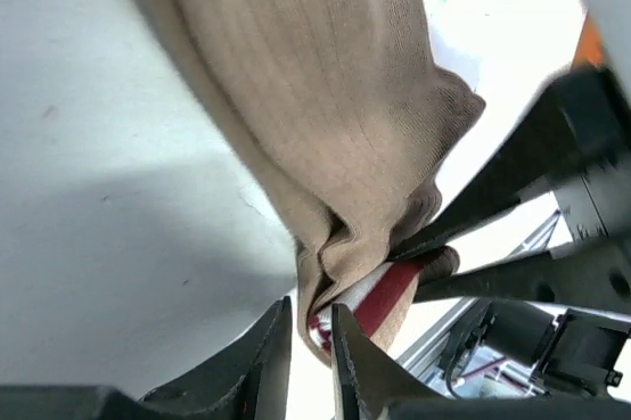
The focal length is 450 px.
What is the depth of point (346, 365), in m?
0.092
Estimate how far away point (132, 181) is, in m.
0.094
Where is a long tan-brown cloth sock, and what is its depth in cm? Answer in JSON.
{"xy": [319, 81], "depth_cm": 12.3}
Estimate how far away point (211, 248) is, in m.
0.122
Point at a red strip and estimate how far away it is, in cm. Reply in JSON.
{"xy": [371, 312], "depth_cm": 16.6}
